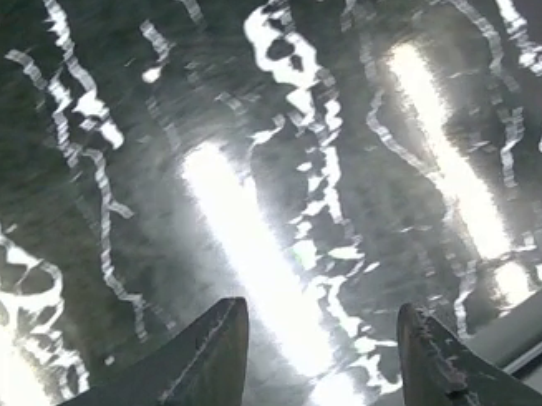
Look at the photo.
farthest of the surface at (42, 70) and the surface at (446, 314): surface at (446, 314)
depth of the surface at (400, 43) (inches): 13.1
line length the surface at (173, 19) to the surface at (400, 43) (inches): 4.5
